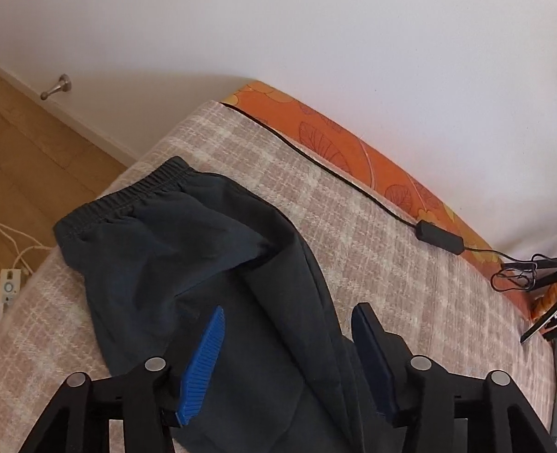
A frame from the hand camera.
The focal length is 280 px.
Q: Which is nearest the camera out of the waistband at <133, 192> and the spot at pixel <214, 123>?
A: The waistband at <133, 192>
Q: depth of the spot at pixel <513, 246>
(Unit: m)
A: 0.345m
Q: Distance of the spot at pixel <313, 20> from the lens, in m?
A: 0.259m
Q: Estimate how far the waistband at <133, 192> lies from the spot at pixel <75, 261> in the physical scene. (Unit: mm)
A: 58mm
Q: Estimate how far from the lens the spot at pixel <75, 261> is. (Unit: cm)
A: 13.7cm
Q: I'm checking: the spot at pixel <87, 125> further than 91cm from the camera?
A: No
